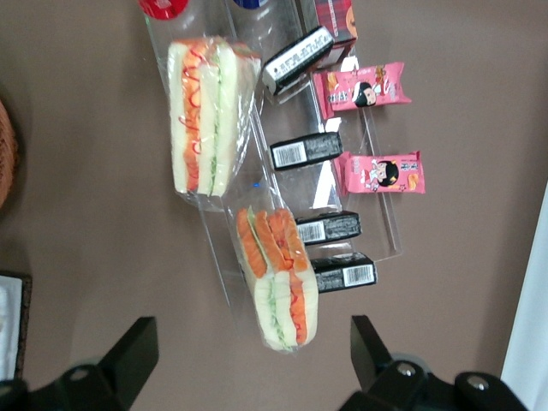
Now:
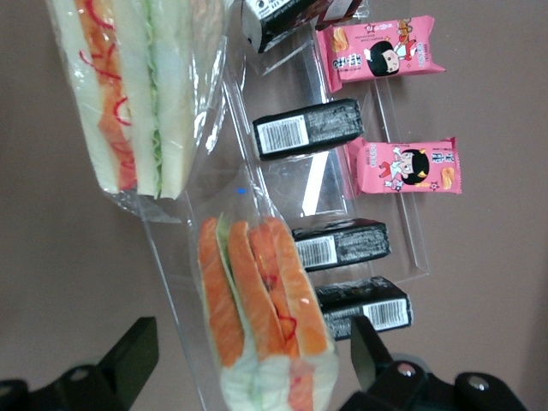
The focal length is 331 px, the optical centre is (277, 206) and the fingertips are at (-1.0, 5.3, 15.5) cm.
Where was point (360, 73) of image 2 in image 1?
[346, 105]
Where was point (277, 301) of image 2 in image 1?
[284, 252]
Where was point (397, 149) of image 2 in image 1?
[374, 160]
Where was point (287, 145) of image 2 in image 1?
[292, 161]
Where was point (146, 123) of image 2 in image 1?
[209, 153]
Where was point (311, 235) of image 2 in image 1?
[308, 220]
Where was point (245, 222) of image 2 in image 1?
[265, 211]
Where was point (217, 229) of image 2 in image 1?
[248, 216]
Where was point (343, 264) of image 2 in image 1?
[329, 240]
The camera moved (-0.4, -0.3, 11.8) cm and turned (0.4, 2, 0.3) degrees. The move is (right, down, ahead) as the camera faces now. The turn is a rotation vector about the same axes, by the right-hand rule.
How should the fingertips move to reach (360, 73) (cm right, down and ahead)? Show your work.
Match in image 1: (346, 105)
Lens distortion: small
Without the rotation = (346, 105) rotated by (-0.4, -2, -0.3) degrees = (333, 108)
Shift in y = 108 - 73 = 35 px
Pixels from centre = 108 - 206 = -98 px
Depth = (focal length * move down - pixels from centre * move ahead) / shift = (331 * (-0.3) - (-98) * 11.8) / 35 = (-99.3 - (-1156.4)) / 35 = 1057.1 / 35 = 30.2 cm
Right of the camera = (x - centre x) * depth / focal length = (360 - 277) * 30.2 / 331 = 7.6 cm
Down from the camera = (y - centre y) * depth / focal length = (73 - 206) * 30.2 / 331 = -12.1 cm
Offset = (right, down, depth) - fingertips = (7.6, -12.1, 30.2) - (-1.0, 5.3, 15.5) = (8.6, -17.4, 14.7) cm
If I closed now, would that point be between the fingertips? no
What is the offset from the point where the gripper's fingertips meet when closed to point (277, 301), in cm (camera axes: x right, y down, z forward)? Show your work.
Match in image 1: (284, 252)
Lens distortion: small
Without the rotation = (284, 252) rotated by (-0.4, -2, -0.3) degrees = (273, 254)
Shift in y = 254 - 301 = -47 px
Pixels from centre = 254 - 206 = 48 px
Depth = (focal length * move down - pixels from centre * move ahead) / shift = (331 * (-0.3) - 48 * 11.8) / (-47) = (-99.3 - 566.4) / (-47) = -665.7 / (-47) = 14.2 cm
Right of the camera = (x - centre x) * depth / focal length = (277 - 277) * 14.2 / 331 = 0.0 cm
Down from the camera = (y - centre y) * depth / focal length = (301 - 206) * 14.2 / 331 = 4.1 cm
Offset = (right, down, depth) - fingertips = (0.0, 4.1, 14.2) - (-1.0, 5.3, 15.5) = (1.0, -1.2, -1.3) cm
If I closed now, would that point be between the fingertips? maybe
